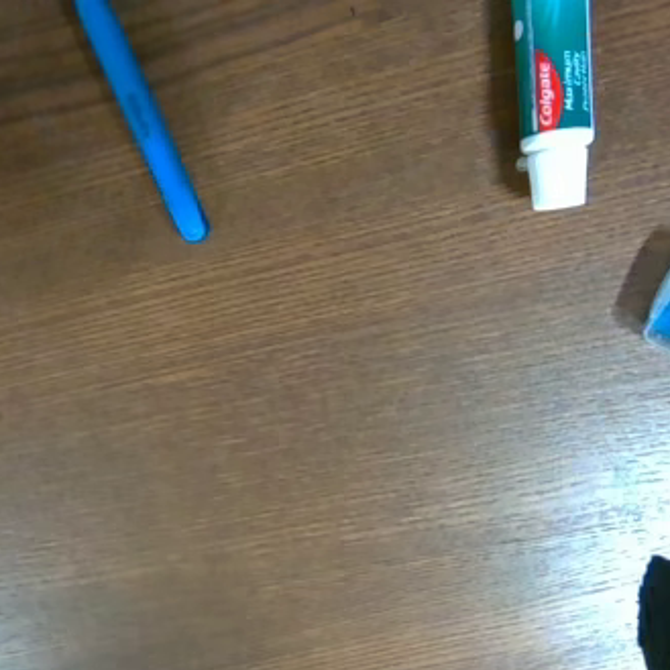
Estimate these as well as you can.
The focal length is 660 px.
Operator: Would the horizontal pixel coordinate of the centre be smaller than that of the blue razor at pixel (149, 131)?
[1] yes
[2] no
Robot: [2]
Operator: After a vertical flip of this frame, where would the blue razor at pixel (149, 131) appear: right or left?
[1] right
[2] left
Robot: [2]
